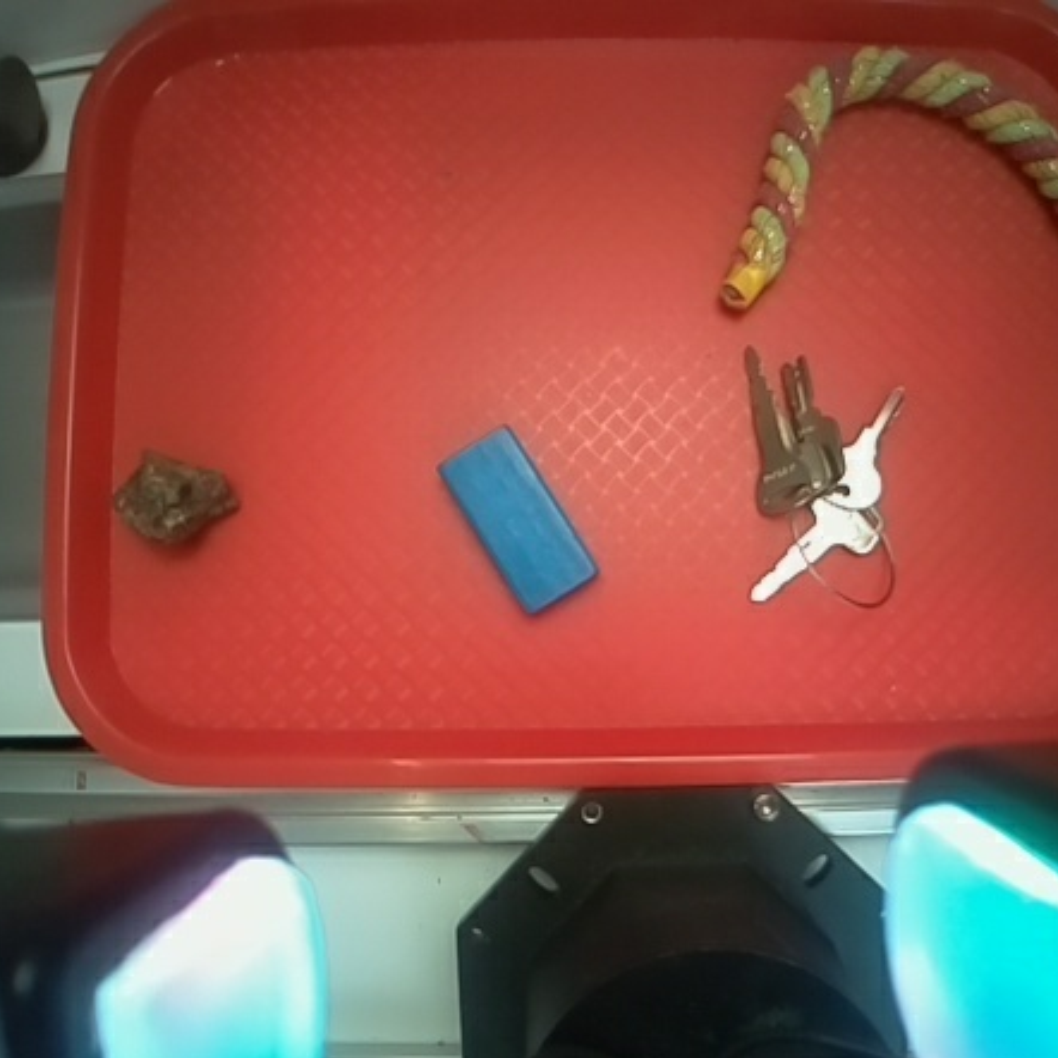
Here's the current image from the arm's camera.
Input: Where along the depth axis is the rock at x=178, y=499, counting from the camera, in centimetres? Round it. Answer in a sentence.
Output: The rock at x=178, y=499 appears at a camera distance of 26 centimetres.
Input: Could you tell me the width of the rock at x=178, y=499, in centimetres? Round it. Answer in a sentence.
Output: From the image, the width of the rock at x=178, y=499 is estimated at 3 centimetres.
